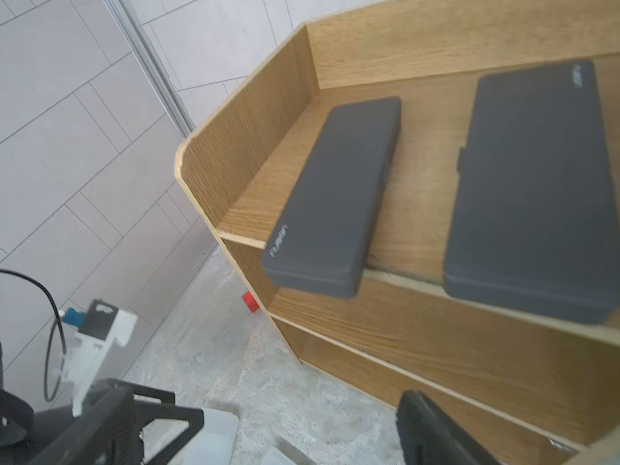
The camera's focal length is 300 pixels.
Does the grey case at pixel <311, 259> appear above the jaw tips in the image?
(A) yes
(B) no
A
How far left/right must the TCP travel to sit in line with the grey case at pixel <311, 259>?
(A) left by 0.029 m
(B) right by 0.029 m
B
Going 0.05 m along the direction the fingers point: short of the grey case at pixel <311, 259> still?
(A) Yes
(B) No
A
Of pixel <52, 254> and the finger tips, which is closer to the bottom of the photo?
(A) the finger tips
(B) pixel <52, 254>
A
